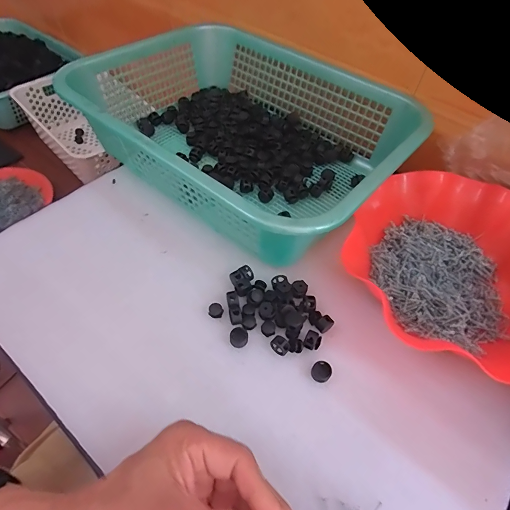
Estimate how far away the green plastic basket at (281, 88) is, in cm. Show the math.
Endpoints: (83, 57), (339, 227)
Actual span: about 38.5 cm
Apparent span = sqrt((339 - 83)^2 + (227 - 57)^2) = 307 px
Focal length: about 350 px
Depth = focal length * actual span / apparent span = 350 * 38.5 / 307 = 43.9 cm
